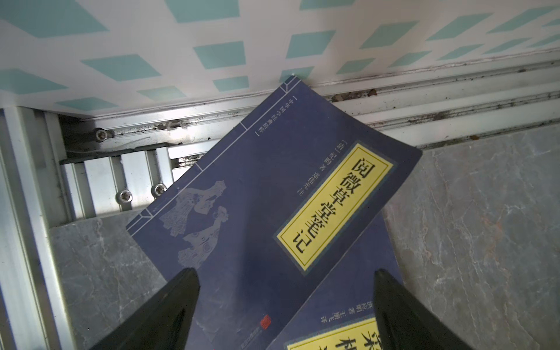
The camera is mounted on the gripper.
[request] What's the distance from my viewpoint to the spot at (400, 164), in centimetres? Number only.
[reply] 13.3
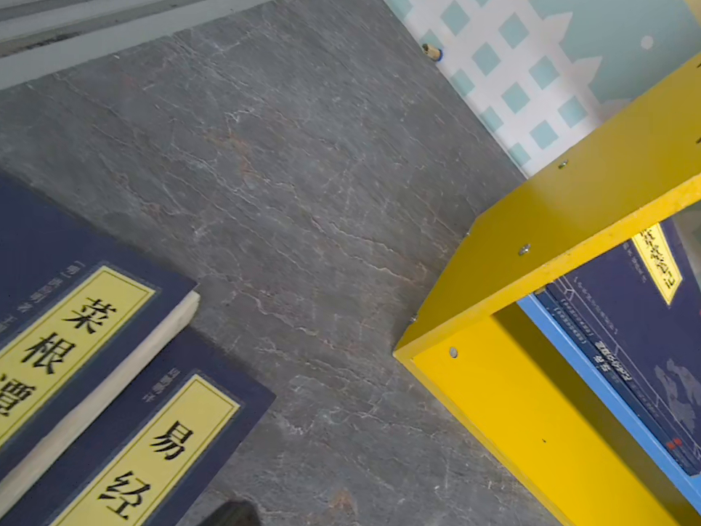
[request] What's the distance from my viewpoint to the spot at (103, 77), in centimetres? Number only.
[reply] 38.4
